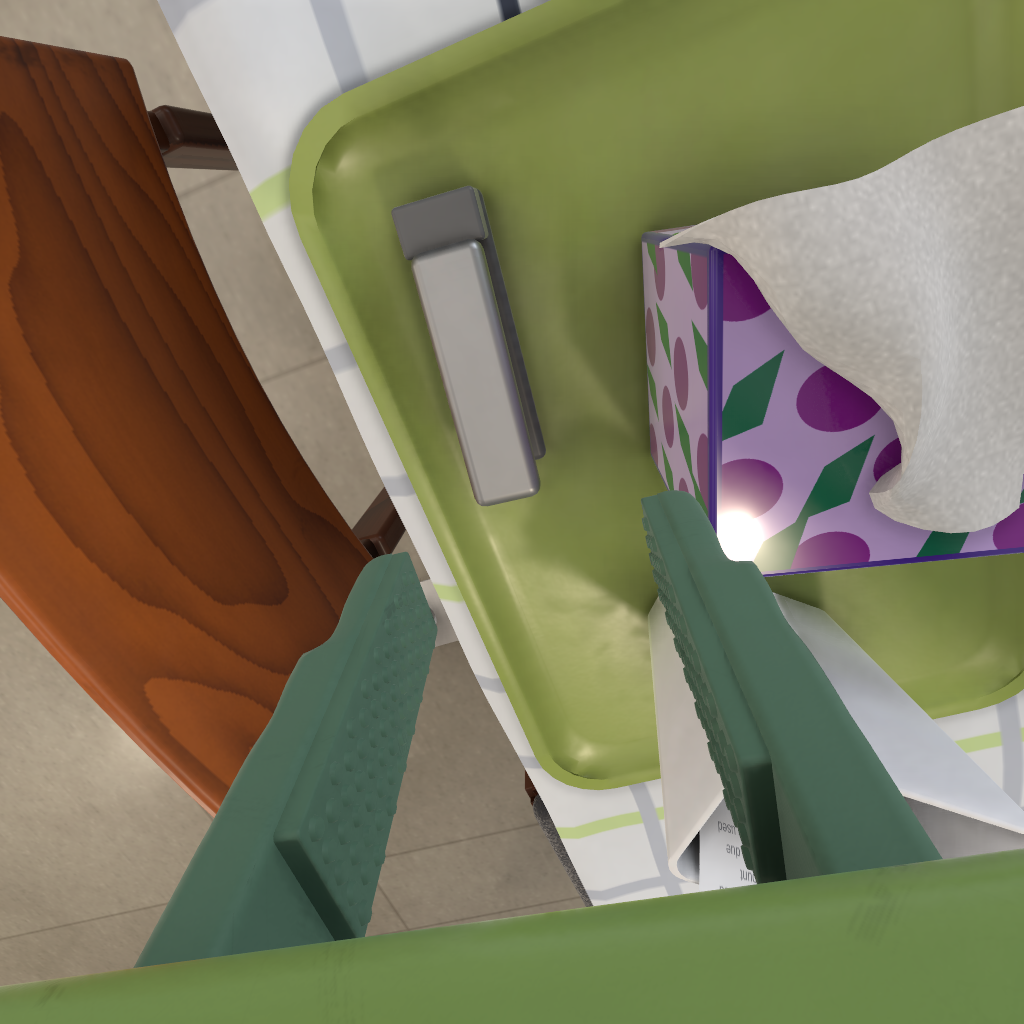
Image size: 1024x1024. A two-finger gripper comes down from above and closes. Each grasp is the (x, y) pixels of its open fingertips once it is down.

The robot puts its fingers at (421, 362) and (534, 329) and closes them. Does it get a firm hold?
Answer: Yes

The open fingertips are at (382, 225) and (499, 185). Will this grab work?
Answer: No

